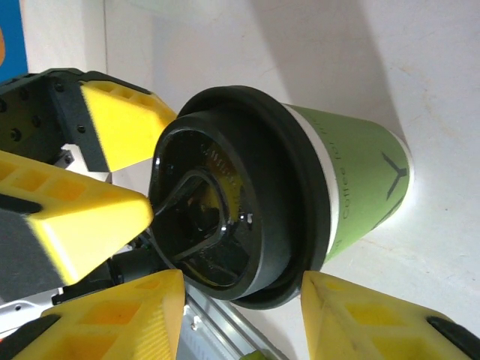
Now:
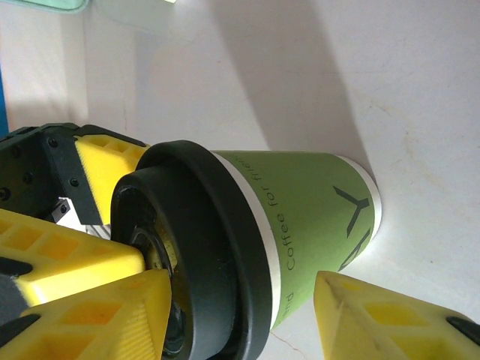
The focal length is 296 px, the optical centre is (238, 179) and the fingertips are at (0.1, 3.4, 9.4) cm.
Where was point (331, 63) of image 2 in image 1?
[355, 29]
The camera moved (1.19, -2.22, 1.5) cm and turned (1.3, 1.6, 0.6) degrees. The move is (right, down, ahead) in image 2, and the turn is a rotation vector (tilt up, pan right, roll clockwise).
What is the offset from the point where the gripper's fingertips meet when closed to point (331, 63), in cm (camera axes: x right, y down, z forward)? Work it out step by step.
In image 1: (355, 29)
Lens distortion: small
With the camera's turn undone = (355, 29) rotated by (-1.3, -1.6, -0.6) degrees = (343, 38)
Shift in y = 38 - 63 = -25 px
Pixels from centre = 38 - 179 = -141 px
Depth = (focal length * move down - pixels from centre * move ahead) / shift = (296 * (-2.22) - (-141) * 1.5) / (-25) = (-657.12 - (-211.5)) / (-25) = -445.62 / (-25) = 17.8 cm
Right of the camera ≈ 5.7 cm
Down from the camera ≈ -7.1 cm
Offset = (right, down, depth) - fingertips = (5.7, -7.1, 17.8) - (0.1, 3.4, 9.4) = (5.6, -10.5, 8.4) cm
Is that point where the fingertips would close? no
